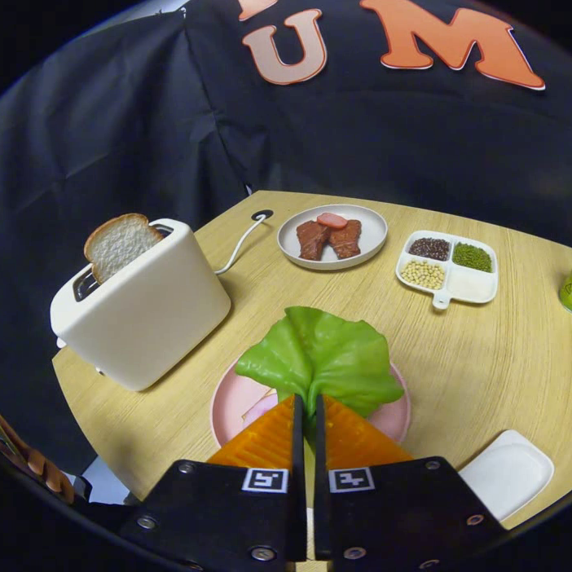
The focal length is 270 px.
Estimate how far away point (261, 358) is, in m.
0.156
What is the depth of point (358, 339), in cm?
16.3
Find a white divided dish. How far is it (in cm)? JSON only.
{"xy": [471, 285], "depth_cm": 34.4}
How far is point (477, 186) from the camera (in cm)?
50.5
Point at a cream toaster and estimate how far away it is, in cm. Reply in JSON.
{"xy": [130, 322], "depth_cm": 25.6}
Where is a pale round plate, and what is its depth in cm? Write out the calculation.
Location: (373, 224)
Endpoints: (279, 244), (387, 229)
Size in pixels = √((387 − 279)² + (244 − 229)²) = 109 px
Actual size ≈ 21.3 cm
Depth = focal length × actual size / size in pixels = 270 × 21.3 / 109 = 52.8 cm
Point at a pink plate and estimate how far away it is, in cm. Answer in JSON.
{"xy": [239, 391], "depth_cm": 28.4}
